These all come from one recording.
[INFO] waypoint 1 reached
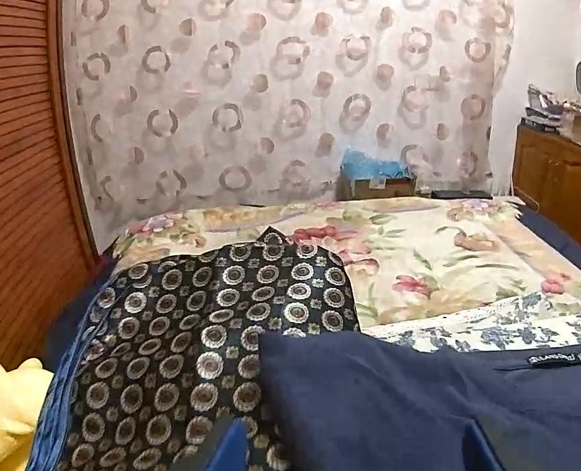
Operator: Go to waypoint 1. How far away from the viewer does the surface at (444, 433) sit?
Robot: Maybe 8.3 in.
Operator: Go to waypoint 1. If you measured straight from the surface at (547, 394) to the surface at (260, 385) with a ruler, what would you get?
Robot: It's about 8.7 in.
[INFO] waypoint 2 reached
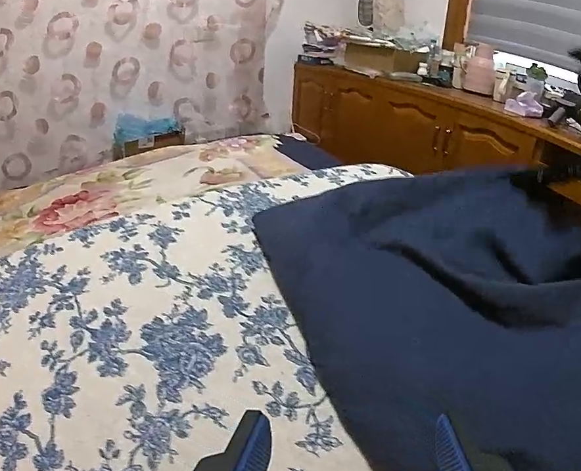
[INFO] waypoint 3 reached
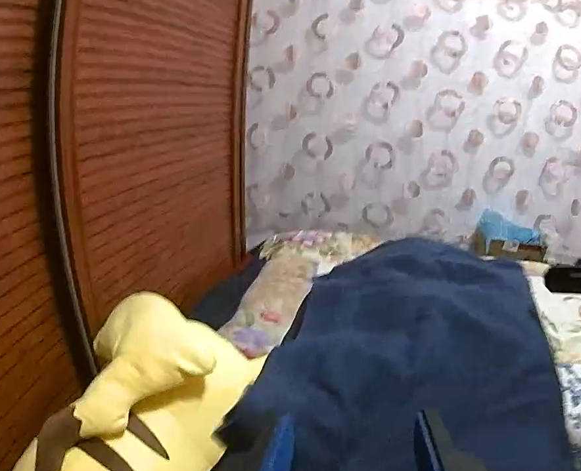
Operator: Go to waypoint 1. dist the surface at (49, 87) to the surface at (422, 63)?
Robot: I'd say 67.4 in.
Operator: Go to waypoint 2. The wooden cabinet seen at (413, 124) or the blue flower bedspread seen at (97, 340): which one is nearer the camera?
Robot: The blue flower bedspread is closest.
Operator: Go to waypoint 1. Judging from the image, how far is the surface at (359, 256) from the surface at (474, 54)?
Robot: 59.9 in or so.
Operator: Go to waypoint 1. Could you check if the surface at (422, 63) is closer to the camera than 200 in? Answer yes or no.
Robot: yes
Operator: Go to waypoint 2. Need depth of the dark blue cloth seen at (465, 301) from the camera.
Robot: Around 9.3 in.
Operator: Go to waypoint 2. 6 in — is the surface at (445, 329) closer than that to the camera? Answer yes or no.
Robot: no
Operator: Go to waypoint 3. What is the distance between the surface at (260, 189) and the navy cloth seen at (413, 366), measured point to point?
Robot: Around 83.0 in, point to point.
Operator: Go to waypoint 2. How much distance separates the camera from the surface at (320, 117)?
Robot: Its depth is about 87.8 in.
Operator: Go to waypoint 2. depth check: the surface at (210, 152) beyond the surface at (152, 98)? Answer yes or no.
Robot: no
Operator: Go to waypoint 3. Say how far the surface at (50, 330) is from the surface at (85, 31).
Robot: Straight line: 18.5 in.
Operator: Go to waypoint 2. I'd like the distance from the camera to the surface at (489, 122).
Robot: Somewhere near 51.4 in.
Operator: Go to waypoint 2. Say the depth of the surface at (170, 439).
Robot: That's 6.7 in.
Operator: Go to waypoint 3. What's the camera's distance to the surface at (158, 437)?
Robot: Approximately 15.1 in.
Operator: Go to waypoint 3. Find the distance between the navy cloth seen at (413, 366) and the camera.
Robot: It's 7.6 in away.
